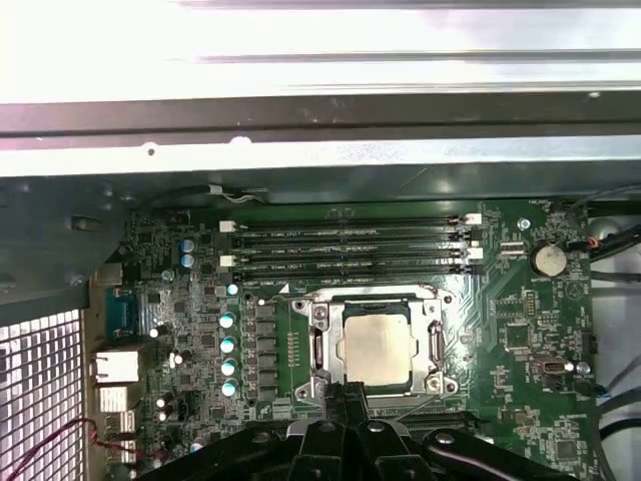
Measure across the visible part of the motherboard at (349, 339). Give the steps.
True size ~ 30.2 cm
Edge pixels: (110, 339), (594, 339)
Apparent size = 594 - 110 = 484 px
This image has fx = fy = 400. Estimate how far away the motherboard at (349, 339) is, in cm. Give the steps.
Depth = focal length * true size / apparent size = 400 * 30.2 / 484 = 25.0 cm
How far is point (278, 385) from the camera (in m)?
0.248
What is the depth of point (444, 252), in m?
0.250
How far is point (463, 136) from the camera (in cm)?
10.4
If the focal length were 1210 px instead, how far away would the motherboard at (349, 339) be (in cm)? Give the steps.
Depth = focal length * true size / apparent size = 1210 * 30.2 / 484 = 75.5 cm
